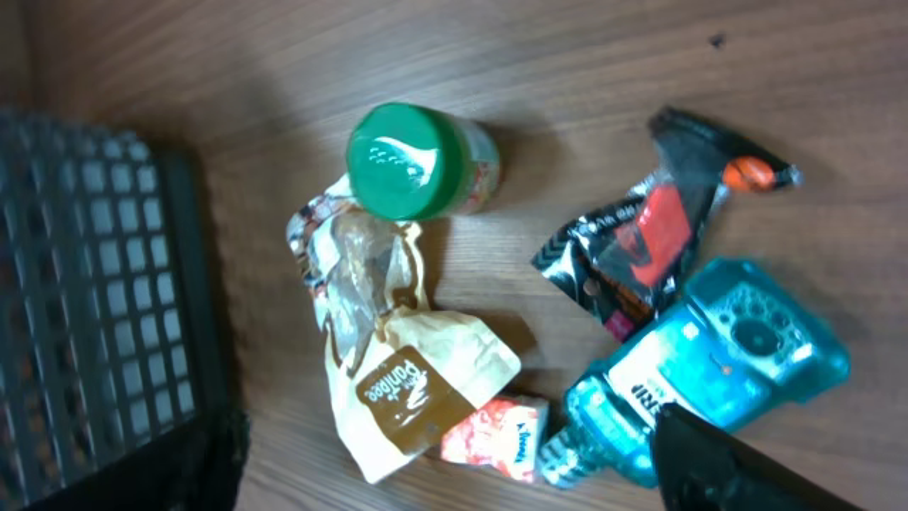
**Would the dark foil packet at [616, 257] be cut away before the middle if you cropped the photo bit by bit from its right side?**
Yes.

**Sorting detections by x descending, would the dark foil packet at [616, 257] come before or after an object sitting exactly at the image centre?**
Before.

